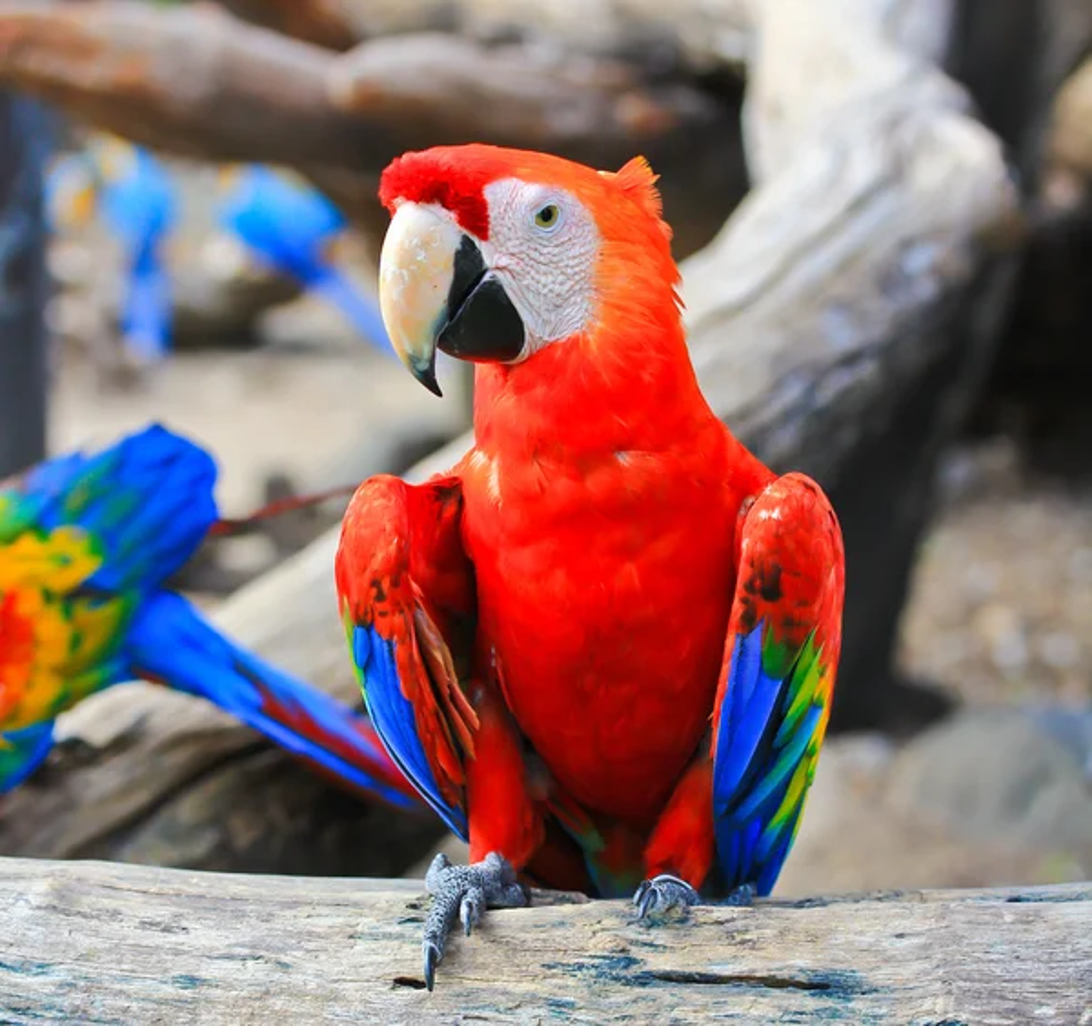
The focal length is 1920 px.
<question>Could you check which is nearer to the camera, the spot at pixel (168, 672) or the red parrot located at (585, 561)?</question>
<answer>red parrot located at (585, 561)</answer>
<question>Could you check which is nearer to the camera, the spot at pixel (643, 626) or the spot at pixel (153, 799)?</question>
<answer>spot at pixel (643, 626)</answer>
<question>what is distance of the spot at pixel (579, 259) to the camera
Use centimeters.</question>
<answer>85.3</answer>
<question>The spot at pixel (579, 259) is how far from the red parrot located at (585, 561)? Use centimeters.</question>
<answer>13.8</answer>
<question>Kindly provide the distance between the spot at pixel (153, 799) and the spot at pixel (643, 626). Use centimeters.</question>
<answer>38.5</answer>
